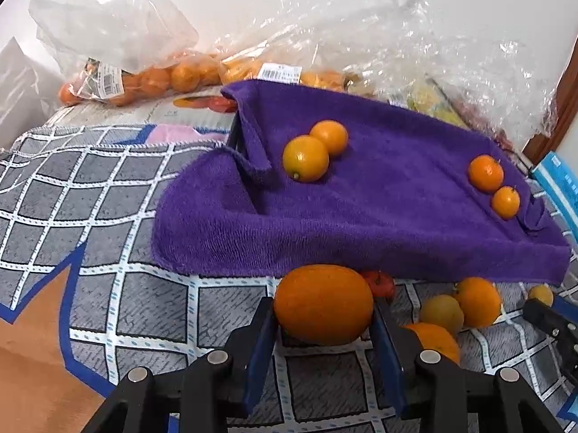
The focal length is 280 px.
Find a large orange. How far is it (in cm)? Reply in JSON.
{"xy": [321, 304], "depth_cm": 10.1}
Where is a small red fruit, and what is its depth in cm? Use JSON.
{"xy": [380, 282], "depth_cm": 14.0}
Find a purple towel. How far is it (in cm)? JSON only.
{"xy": [395, 206], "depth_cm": 21.1}
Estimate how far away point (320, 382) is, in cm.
11.4
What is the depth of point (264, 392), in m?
0.104
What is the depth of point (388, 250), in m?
0.145
